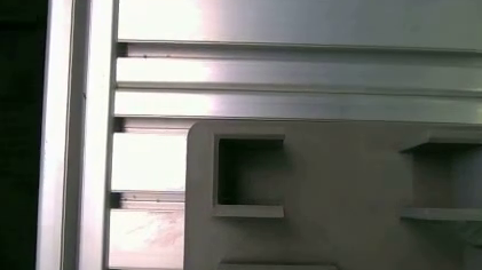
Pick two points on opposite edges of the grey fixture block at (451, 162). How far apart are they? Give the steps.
Physical size ≈ 3.8 cm
Edges: (451, 130), (451, 220)
Apparent size = 220 - 130 = 90 px
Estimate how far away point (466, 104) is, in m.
0.240
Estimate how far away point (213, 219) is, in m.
0.230
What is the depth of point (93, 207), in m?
0.237
